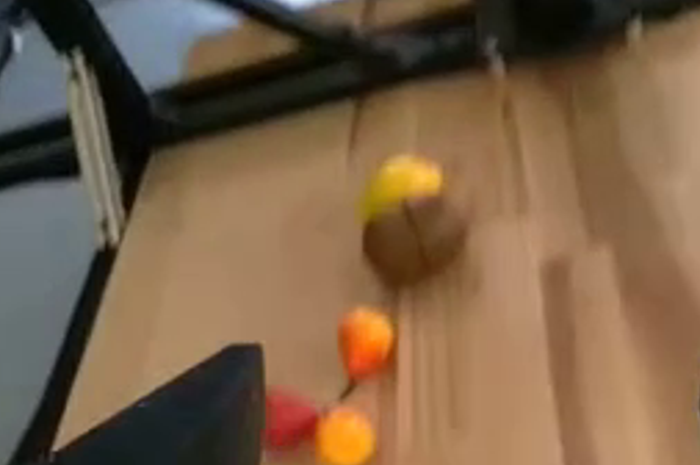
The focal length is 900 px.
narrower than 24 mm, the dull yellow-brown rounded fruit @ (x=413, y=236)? No.
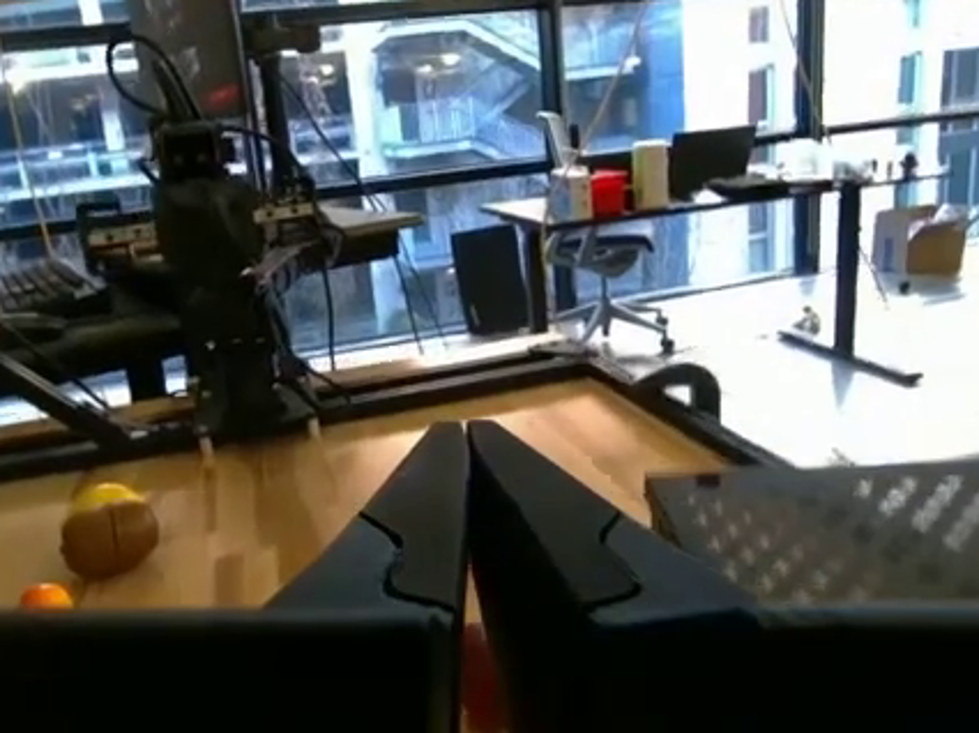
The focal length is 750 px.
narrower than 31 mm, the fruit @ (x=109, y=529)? No.
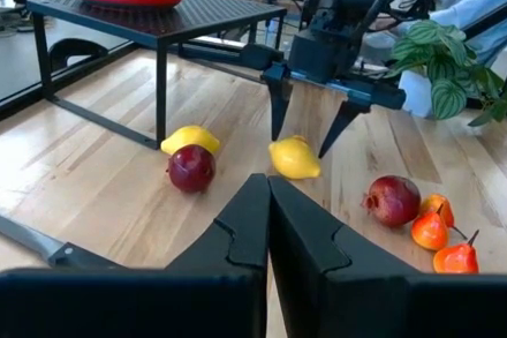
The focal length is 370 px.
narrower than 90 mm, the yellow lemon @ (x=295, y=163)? Yes.
